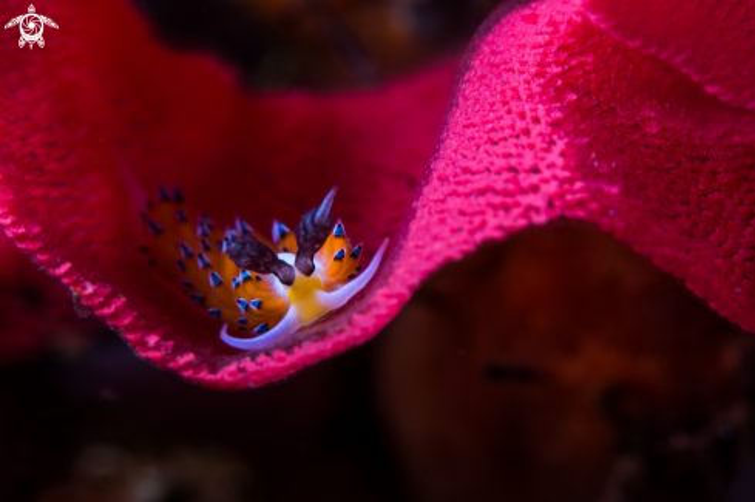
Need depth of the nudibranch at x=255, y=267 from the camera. It's roughly 3.1 cm from the lens.
